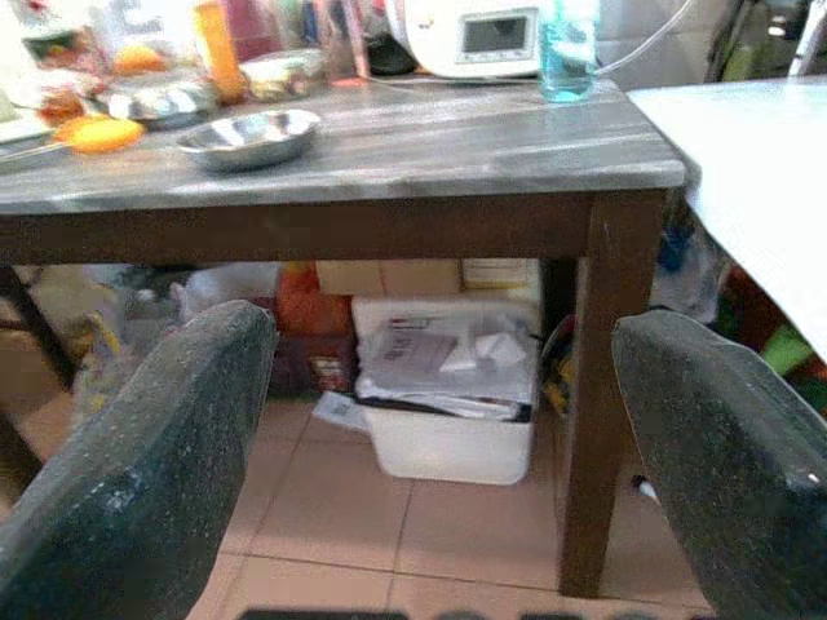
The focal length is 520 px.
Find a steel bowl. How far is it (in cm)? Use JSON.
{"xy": [260, 129], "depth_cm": 61.9}
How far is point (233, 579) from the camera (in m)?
0.934
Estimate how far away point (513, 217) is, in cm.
48.6
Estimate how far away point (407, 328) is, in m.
1.057
